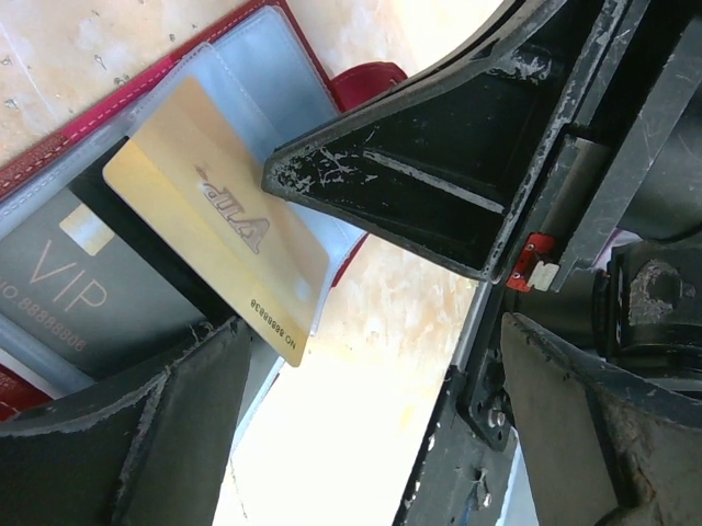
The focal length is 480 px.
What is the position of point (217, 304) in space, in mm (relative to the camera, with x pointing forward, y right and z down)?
(149, -41, 13)

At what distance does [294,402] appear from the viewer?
0.187 m

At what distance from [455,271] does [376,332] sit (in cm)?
9.0

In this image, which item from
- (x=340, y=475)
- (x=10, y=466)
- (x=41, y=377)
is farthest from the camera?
(x=340, y=475)

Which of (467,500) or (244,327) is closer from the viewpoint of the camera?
(244,327)

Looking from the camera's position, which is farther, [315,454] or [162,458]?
[315,454]

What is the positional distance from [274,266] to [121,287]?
0.049 meters

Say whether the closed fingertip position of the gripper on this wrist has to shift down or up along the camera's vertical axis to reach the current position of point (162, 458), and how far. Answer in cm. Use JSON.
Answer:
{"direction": "down", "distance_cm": 1.7}

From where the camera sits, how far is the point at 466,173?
14.4cm

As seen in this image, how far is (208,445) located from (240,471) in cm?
6.2

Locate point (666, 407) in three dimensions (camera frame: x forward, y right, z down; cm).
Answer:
(7.4, 5.2, 2.4)

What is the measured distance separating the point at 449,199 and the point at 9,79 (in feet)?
0.392

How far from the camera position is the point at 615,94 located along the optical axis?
123 millimetres

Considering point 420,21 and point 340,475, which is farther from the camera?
point 420,21

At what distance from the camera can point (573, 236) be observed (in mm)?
130

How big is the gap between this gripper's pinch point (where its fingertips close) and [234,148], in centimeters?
7.3

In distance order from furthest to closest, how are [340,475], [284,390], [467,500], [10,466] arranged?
[467,500]
[340,475]
[284,390]
[10,466]

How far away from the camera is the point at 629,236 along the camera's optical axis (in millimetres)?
292

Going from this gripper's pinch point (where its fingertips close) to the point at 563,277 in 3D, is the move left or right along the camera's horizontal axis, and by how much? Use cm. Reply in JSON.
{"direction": "right", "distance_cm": 5.5}

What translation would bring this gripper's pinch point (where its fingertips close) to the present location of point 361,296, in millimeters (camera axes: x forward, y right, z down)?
(72, -2, -4)

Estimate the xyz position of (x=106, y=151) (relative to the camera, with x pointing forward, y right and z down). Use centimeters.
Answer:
(12.6, -6.3, -2.9)

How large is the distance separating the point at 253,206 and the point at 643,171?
0.115m

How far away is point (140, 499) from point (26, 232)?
66mm

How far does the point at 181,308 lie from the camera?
5.45 inches

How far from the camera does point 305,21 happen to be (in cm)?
19.5

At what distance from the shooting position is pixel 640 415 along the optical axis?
0.230 feet

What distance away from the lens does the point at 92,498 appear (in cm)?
6.8
